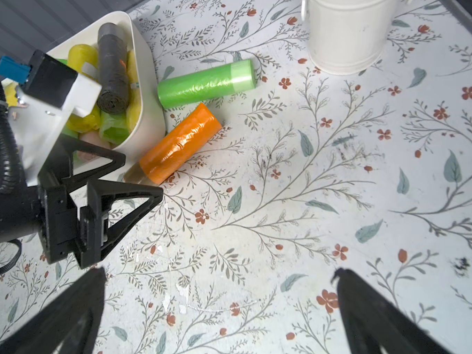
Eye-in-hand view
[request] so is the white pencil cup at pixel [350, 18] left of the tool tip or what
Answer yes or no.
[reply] No.
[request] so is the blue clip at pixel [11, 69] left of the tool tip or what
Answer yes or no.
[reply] Yes.
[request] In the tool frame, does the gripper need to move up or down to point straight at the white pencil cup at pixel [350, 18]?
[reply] up
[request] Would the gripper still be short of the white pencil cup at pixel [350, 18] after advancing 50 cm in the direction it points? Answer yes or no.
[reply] No.
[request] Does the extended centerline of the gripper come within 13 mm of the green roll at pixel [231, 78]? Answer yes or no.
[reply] No.
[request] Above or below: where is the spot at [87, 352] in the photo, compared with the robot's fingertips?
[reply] Below.
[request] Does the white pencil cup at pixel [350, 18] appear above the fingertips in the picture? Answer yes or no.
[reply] Yes.
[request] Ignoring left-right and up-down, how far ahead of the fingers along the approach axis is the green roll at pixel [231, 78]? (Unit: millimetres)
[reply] 265
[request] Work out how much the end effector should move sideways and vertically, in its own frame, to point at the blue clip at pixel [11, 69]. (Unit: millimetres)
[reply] left 149 and up 61
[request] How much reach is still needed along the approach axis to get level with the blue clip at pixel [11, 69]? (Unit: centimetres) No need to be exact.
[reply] 11
